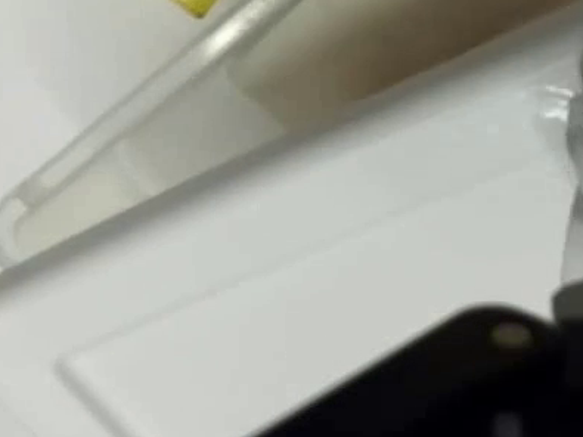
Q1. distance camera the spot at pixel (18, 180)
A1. 42.0 cm.

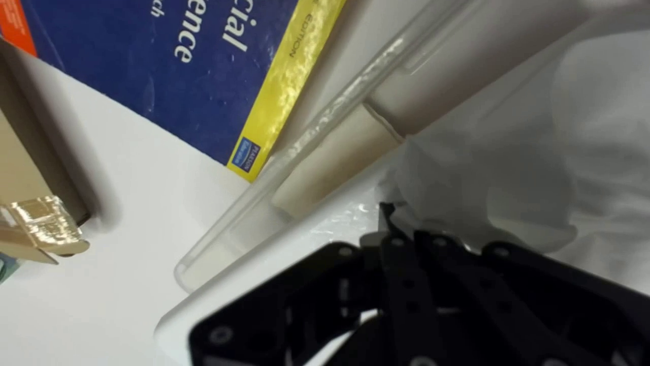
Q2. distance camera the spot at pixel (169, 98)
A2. 25.4 cm.

